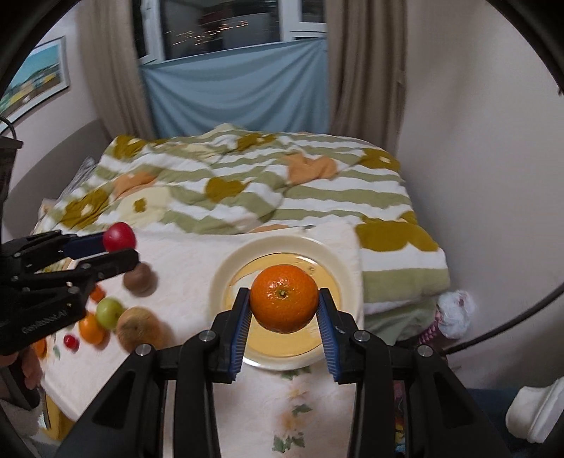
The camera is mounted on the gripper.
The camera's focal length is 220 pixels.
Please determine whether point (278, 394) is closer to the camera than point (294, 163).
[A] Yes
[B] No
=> [A]
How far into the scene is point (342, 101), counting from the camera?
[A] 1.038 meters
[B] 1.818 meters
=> [A]
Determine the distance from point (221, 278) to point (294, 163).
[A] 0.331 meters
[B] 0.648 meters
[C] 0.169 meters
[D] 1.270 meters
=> [B]
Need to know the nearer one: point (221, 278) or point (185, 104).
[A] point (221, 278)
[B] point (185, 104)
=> [A]
